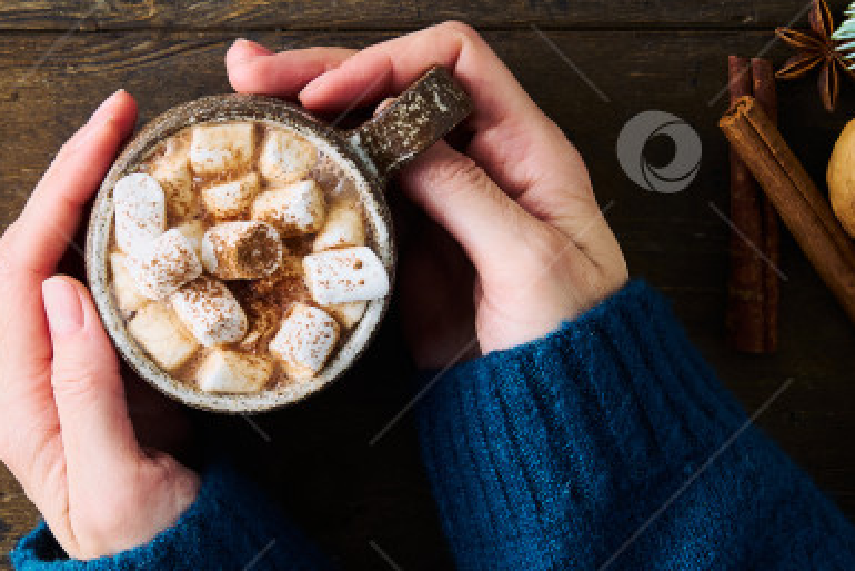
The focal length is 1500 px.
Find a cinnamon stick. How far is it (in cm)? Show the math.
Position in the image: (745, 241)
Edges: (738, 56), (751, 354)
Apparent size = sqrt((751 - 738)^2 + (354 - 56)^2) = 298 px
Actual size: about 10.2 cm
Depth = focal length * actual size / apparent size = 1500 * 10.2 / 298 = 51.3 cm
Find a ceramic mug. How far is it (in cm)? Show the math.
Position in the image: (336, 147)
Edges: (114, 343), (460, 85)
Apparent size = sqrt((460 - 114)^2 + (343 - 85)^2) = 432 px
Actual size: about 11.8 cm
Depth = focal length * actual size / apparent size = 1500 * 11.8 / 432 = 41.0 cm
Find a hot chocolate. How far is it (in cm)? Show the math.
Position in the image: (240, 256)
Edges: (163, 141), (320, 372)
Apparent size = sqrt((320 - 163)^2 + (372 - 141)^2) = 279 px
Actual size: about 7.6 cm
Depth = focal length * actual size / apparent size = 1500 * 7.6 / 279 = 40.9 cm
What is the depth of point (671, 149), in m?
0.52
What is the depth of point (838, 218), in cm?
50.7
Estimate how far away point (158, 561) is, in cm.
43.9
